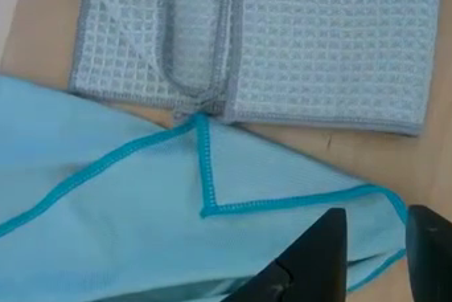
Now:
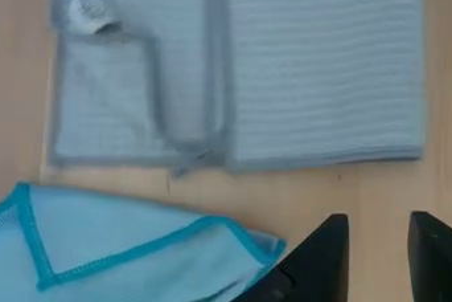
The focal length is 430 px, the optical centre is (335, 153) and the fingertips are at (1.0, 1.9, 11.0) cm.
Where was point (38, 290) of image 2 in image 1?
[200, 216]
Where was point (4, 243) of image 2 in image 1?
[177, 165]
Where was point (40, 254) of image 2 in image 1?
[208, 183]
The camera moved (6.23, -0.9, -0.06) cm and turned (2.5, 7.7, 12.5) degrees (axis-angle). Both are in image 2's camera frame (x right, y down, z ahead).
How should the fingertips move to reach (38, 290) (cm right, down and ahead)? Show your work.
In image 1: (200, 216)
Lens distortion: small
Without the rotation = (200, 216) rotated by (-2.5, -7.7, -12.5) degrees = (153, 275)
Disparity in x = 153 - 38 = 115 px
Pixels from centre = 153 - 335 = -182 px
Depth = (focal length * move right - pixels from centre * move ahead) / disparity = (430 * 6.23 - (-182) * (-0.06)) / 115 = (2678.9 - 10.92) / 115 = 2667.98 / 115 = 23.2 cm
Right of the camera ≈ -16.2 cm
Down from the camera ≈ 7.5 cm
From the fingertips = (right, down, depth) - fingertips = (-16.2, 7.5, 23.2) - (1.0, 1.9, 11.0) = (-17.2, 5.6, 12.2) cm
Between the fingers? no
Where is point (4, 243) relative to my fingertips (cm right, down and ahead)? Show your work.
In image 1: (177, 165)
Lens distortion: small
Without the rotation = (177, 165) rotated by (-2.5, -7.7, -12.5) degrees = (116, 228)
Disparity in x = 116 - 4 = 112 px
Pixels from centre = 116 - 335 = -219 px
Depth = (focal length * move right - pixels from centre * move ahead) / disparity = (430 * 6.23 - (-219) * (-0.06)) / 112 = (2678.9 - 13.14) / 112 = 2665.76 / 112 = 23.8 cm
Right of the camera ≈ -18.6 cm
Down from the camera ≈ 5.1 cm
From the fingertips = (right, down, depth) - fingertips = (-18.6, 5.1, 23.8) - (1.0, 1.9, 11.0) = (-19.6, 3.2, 12.8) cm
Between the fingers? no
